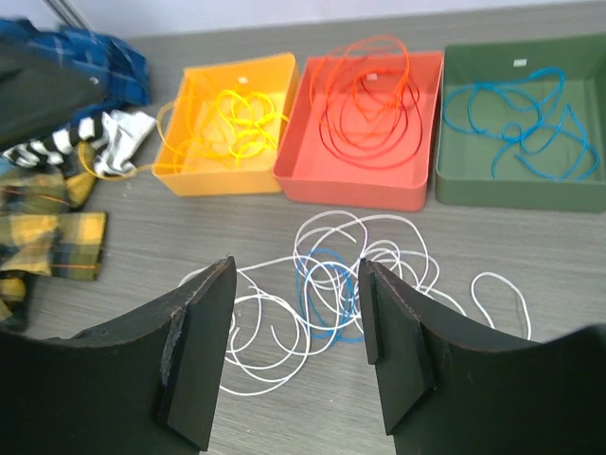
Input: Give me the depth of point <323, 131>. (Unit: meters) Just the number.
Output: 0.53
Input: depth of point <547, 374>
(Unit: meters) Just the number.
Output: 0.04
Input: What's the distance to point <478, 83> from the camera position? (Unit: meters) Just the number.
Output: 0.50
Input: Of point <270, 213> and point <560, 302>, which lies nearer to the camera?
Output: point <560, 302>
